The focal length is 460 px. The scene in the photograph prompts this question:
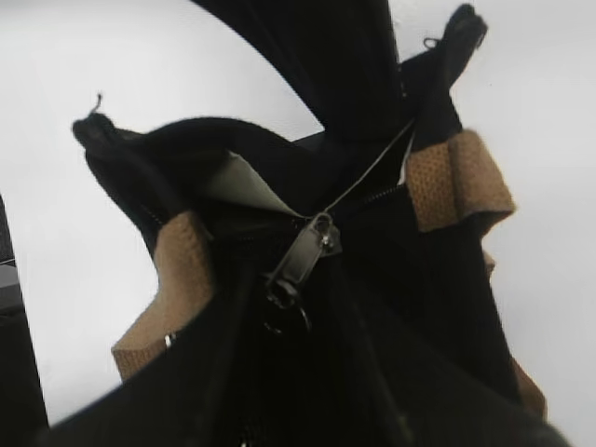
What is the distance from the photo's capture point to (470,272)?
0.122m

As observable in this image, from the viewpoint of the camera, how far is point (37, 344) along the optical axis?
0.297m

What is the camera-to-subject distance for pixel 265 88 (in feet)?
1.098

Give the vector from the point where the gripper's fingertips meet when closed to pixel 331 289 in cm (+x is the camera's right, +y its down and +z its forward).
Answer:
(0.9, -0.5, -0.8)

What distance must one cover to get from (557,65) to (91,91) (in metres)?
0.338

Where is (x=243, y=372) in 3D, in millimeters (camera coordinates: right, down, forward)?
(-12, 34, 94)

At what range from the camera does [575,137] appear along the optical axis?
1.075 ft

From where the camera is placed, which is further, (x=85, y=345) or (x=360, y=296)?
(x=85, y=345)

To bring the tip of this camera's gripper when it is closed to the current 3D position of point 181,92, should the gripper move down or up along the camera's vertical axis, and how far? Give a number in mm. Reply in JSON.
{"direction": "up", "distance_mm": 108}

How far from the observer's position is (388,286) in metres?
0.129

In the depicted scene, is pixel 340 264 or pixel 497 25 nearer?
pixel 340 264

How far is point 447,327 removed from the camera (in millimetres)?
125

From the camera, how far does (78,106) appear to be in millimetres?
328

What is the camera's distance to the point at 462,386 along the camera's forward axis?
0.224ft

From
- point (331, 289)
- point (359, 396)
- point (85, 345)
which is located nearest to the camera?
point (359, 396)

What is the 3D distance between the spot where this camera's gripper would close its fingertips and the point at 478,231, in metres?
0.052

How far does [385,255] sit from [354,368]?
0.046 metres

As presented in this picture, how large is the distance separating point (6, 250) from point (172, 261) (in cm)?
25.4

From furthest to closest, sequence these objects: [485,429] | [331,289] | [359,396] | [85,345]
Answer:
[85,345]
[331,289]
[359,396]
[485,429]

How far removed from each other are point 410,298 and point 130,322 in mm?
229

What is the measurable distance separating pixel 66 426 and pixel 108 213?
0.910 feet

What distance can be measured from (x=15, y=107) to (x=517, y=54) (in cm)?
36.3

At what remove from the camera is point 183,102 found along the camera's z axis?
331mm

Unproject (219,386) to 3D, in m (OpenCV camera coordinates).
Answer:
(-0.012, 0.027, 0.069)

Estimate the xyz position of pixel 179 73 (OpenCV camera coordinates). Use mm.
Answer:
(-88, -98, 335)

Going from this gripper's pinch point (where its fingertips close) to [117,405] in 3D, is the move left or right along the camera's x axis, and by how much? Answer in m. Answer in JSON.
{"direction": "left", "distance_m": 0.024}

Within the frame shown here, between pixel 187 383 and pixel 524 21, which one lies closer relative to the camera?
pixel 187 383
